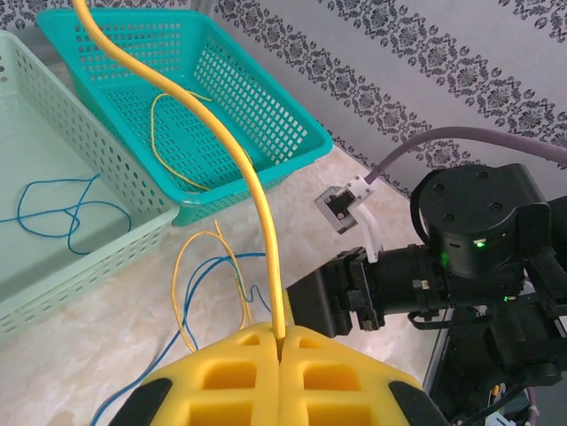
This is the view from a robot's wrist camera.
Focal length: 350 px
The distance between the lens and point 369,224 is 30 cm.
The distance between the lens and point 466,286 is 26 cm.
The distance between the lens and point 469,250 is 22 cm.
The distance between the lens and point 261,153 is 57 cm.
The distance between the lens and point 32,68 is 42 cm.
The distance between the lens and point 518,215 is 21 cm.
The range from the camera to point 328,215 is 31 cm.
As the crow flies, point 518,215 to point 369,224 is 11 cm.
